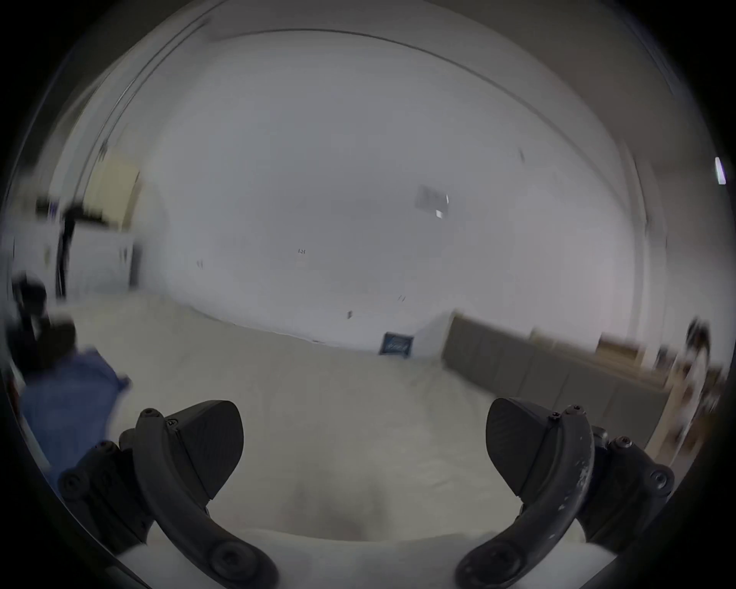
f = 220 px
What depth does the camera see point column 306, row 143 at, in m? 1.098 m
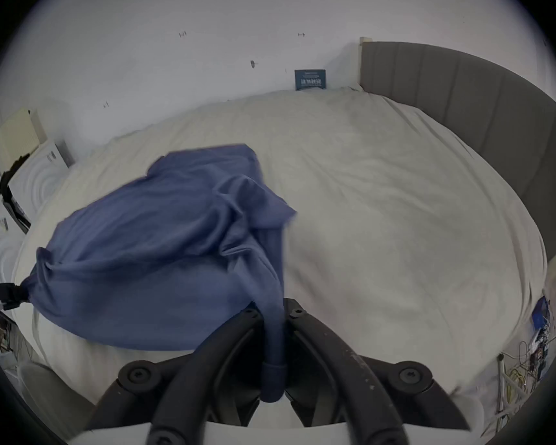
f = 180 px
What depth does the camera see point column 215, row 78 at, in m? 0.762 m
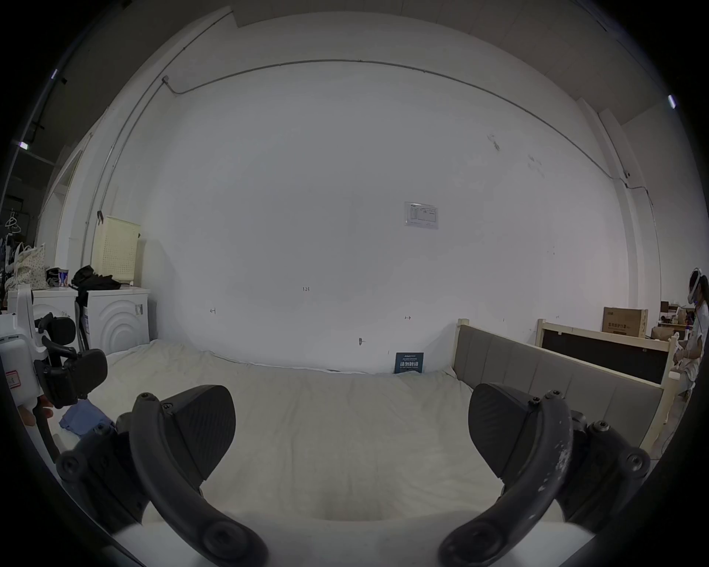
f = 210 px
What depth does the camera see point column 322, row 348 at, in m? 1.201 m
